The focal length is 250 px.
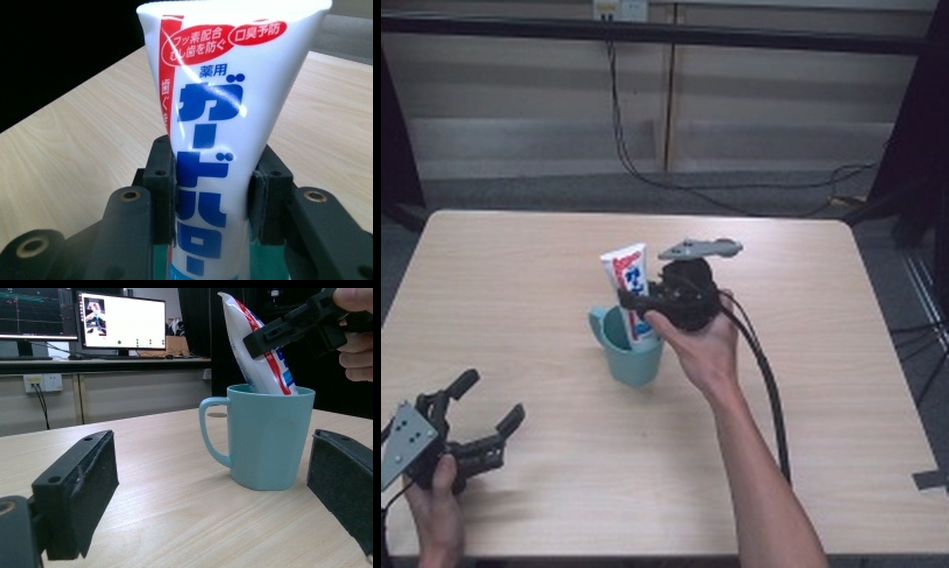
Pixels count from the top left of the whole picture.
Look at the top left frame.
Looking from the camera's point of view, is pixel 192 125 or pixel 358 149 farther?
pixel 358 149

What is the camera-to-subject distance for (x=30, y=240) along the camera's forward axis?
57 mm

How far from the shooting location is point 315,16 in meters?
0.07

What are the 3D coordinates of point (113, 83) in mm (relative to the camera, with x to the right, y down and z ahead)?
(-126, -97, 435)

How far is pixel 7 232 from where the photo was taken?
0.27 m

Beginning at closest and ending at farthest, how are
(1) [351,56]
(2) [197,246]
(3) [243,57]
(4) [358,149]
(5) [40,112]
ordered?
(3) [243,57], (2) [197,246], (4) [358,149], (5) [40,112], (1) [351,56]

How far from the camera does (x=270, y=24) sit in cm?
6.5

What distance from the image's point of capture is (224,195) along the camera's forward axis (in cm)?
8.4

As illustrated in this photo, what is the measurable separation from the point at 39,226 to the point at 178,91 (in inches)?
10.61

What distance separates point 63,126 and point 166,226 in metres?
0.36

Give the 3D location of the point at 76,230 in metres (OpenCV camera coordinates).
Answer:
(-0.112, 0.092, 0.256)

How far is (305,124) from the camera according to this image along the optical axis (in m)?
0.29

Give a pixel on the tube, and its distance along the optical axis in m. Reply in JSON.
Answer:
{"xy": [218, 128], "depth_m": 0.077}

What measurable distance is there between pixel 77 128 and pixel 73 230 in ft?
0.54

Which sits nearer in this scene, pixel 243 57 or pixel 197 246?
pixel 243 57

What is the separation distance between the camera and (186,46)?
0.07 m

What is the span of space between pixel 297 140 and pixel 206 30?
24.1 centimetres

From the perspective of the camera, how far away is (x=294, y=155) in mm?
266
